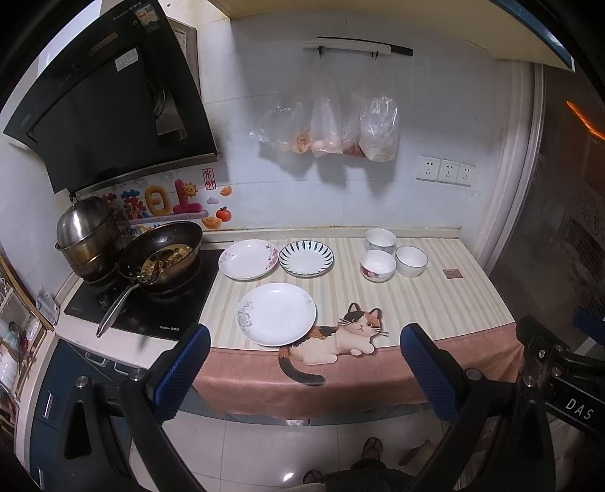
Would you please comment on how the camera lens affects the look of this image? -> The wide-angle lens bends straight lines and leaves dark, curved corners around the view.
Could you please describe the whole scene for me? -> This is a kitchen counter seen through a wide-angle camera, with plates and bowls set out on a striped mat decorated with a cat. To the left, a pan and a metal pot sit on a black hob beneath a dark range hood. Plastic bags hang from a rail on the pale wall, and parts of the gripper show along the bottom edge.
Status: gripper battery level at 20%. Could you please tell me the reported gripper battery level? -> It is 20%.
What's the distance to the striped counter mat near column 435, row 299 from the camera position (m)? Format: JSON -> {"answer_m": 0.618}
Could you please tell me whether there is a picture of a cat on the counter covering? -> Yes, there is.
